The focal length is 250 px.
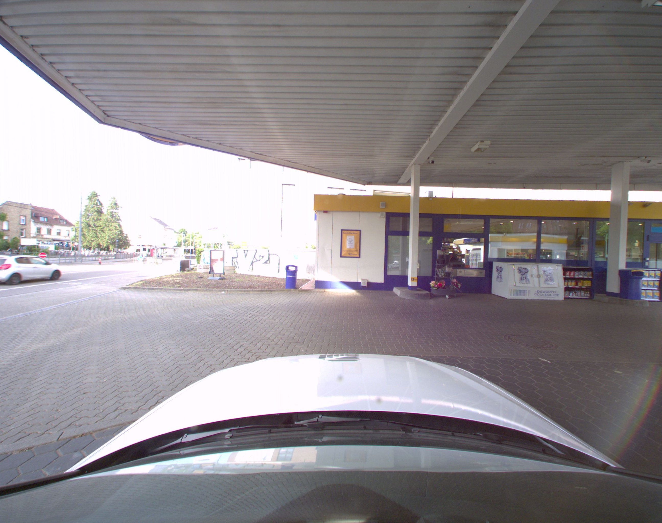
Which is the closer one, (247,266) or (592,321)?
(592,321)

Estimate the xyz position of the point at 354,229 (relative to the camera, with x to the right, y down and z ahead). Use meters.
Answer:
(0.73, -1.14, 9.36)

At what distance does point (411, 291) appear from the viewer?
8.02 m

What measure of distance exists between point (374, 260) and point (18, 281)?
56.7 feet

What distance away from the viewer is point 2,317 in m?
6.43

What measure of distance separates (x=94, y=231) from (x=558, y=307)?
288ft

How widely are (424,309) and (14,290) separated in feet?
54.9

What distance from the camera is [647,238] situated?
9.00 m

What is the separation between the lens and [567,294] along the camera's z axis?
8655mm

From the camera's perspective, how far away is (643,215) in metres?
8.92

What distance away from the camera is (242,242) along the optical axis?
1456 inches

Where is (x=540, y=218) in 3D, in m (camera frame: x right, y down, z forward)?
(7.54, -1.51, 9.13)

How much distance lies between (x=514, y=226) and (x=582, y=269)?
352cm

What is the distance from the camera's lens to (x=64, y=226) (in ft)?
228

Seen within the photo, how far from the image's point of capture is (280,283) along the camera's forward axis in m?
11.9

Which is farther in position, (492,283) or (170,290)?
(170,290)

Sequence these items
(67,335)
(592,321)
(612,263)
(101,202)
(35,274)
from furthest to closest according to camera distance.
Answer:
(101,202) → (35,274) → (612,263) → (592,321) → (67,335)

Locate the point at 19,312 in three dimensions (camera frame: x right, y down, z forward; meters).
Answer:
(-8.92, 1.46, 6.98)

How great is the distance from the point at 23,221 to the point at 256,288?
294 ft

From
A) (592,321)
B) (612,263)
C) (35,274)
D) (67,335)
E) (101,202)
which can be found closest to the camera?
(67,335)

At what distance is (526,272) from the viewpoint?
8269mm

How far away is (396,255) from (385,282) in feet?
3.56

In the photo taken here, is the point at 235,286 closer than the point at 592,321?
No
